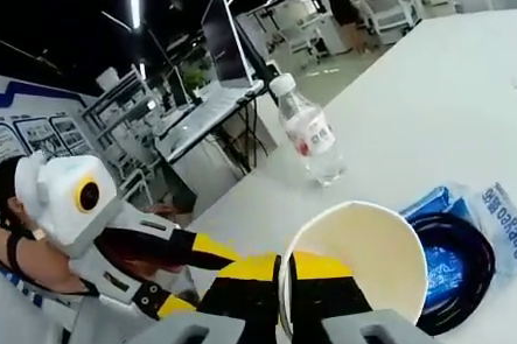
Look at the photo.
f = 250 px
If the bottle located at (x=304, y=120) is ranked as more distant from the camera than the paper cup located at (x=363, y=233), is that ranking correct or wrong?
correct
If the image were displayed upside down on a monitor, which of the bottle located at (x=304, y=120) or the paper cup located at (x=363, y=233) would a viewer see further up the screen?
the paper cup
Which direction, right or left, would you tug the paper cup located at (x=363, y=233) to get it nearer the middle of the image?
left
If the camera wanted to lean toward the paper cup located at (x=363, y=233), which way would it lean, left or right?
right
